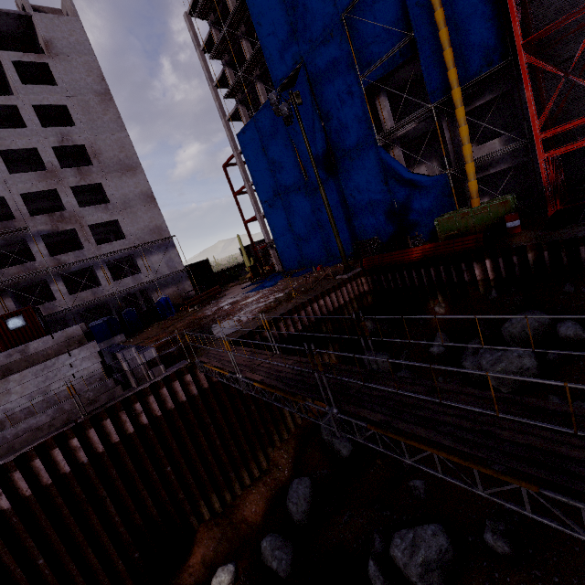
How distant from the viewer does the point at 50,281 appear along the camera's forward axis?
92.0 feet

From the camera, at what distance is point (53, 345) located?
10484 millimetres

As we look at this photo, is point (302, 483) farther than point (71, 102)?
No

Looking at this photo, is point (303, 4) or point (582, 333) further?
point (303, 4)

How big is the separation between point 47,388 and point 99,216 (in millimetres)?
26617

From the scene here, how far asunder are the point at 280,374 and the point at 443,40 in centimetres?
1921

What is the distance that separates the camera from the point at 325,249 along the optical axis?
28438mm

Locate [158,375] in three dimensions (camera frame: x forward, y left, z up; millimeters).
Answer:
(11727, 5369, -3316)

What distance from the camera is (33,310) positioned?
21.4 m

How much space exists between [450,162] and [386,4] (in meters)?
11.2

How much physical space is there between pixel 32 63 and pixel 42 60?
93 cm

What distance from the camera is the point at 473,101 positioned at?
57.2 feet

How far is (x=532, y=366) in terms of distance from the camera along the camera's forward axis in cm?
876

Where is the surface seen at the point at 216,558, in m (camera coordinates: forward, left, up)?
(10.82, 2.82, -9.82)

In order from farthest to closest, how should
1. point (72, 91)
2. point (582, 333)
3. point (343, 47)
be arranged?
point (72, 91) > point (343, 47) > point (582, 333)

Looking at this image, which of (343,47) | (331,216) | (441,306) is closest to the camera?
(441,306)

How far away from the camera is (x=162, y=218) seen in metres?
34.4

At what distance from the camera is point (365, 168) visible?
22.2 metres

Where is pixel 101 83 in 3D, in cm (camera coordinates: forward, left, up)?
(3166, 2072, 2260)

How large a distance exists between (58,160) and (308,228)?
1145 inches

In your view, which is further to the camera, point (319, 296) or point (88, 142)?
point (88, 142)

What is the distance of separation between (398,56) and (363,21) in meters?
3.45

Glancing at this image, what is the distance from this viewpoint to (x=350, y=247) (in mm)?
26062
